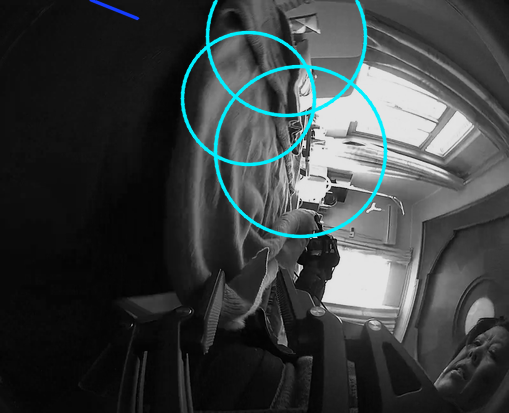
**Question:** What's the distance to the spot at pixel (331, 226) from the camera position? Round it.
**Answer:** 3.2 metres

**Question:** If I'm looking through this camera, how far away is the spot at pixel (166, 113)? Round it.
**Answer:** 0.1 metres

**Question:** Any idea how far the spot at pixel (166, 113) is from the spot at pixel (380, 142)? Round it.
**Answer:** 2.3 metres

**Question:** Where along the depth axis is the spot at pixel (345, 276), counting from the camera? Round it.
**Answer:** 3.0 metres

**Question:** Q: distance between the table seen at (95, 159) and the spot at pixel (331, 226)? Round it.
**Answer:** 3.5 metres

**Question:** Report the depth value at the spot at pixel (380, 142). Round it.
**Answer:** 1.7 metres

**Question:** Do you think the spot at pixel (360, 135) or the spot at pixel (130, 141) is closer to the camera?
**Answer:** the spot at pixel (130, 141)

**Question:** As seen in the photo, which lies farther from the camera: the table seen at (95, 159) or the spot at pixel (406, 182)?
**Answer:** the spot at pixel (406, 182)

